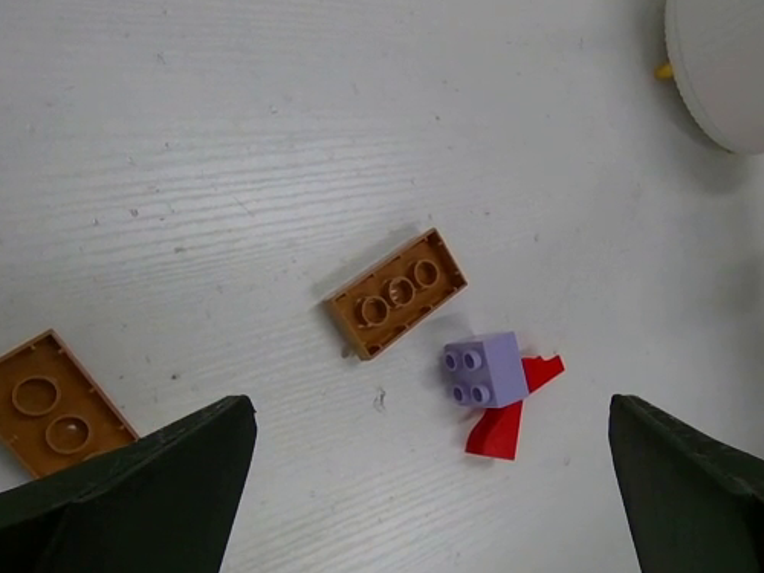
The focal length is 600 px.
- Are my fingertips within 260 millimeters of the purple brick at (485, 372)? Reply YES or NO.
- YES.
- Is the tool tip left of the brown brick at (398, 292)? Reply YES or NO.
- NO.
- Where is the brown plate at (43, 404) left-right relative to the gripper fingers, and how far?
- 128 millimeters left.
